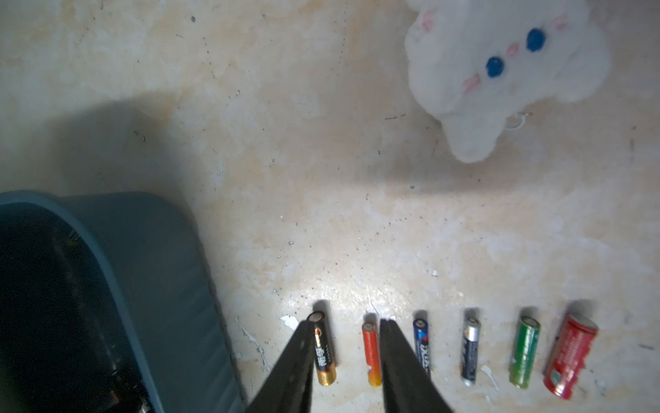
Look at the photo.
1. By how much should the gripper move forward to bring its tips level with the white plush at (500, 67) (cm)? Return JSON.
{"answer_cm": 4.5}
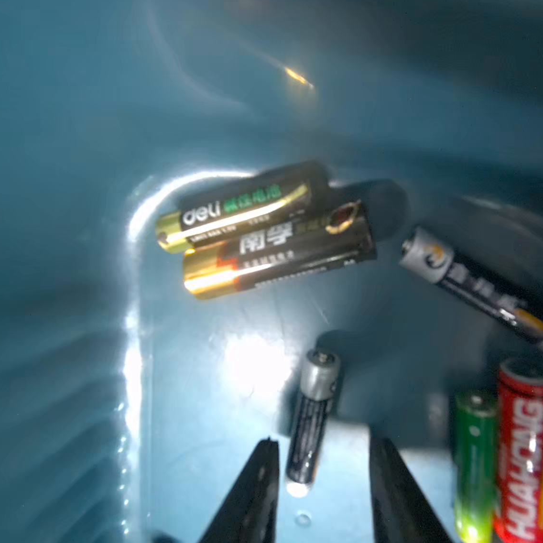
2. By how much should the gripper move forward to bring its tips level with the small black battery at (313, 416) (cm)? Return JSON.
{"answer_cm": 0.6}
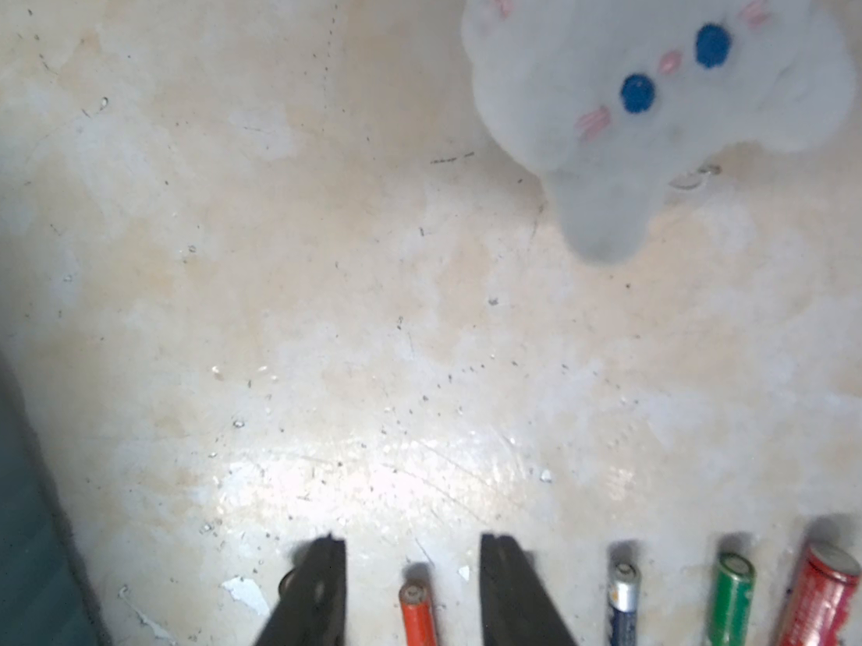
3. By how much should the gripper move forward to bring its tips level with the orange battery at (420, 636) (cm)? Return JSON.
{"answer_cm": 4.3}
